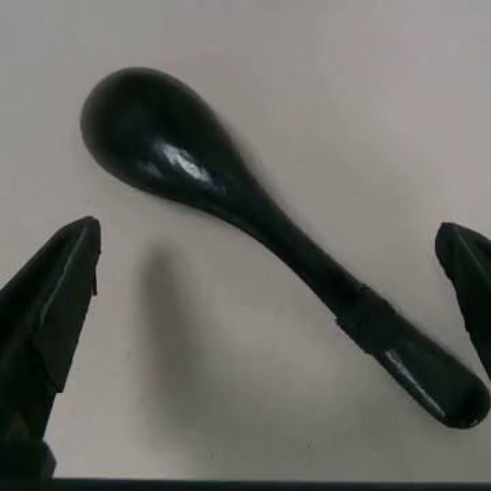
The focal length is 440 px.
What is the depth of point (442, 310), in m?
0.15
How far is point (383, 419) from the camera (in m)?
0.14
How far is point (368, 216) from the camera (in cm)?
15.4
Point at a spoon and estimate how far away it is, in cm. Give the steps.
Pixel: (255, 225)
Edges: (94, 89), (480, 379)
Size in pixels = √((480 - 94)² + (379 - 89)²) = 483 px
Actual size ≈ 15.7 cm
Depth = focal length · actual size / size in pixels = 440 · 15.7 / 483 = 14.3 cm
